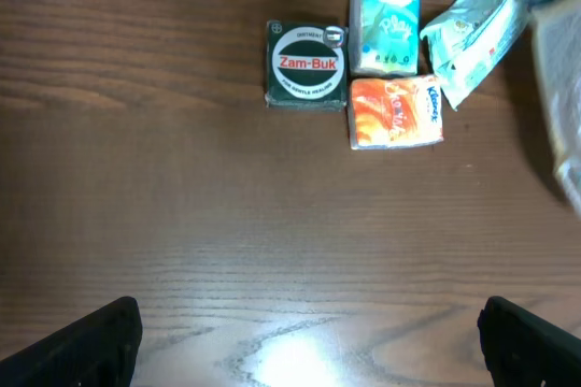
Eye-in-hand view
Q: How far to go forward till I'm level with the green Zam-Buk tin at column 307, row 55?
A: I'd say 0.218 metres.
Q: From what the wrist cam shows, up or down to be dead-on the green Zam-Buk tin?
A: In the picture, up.
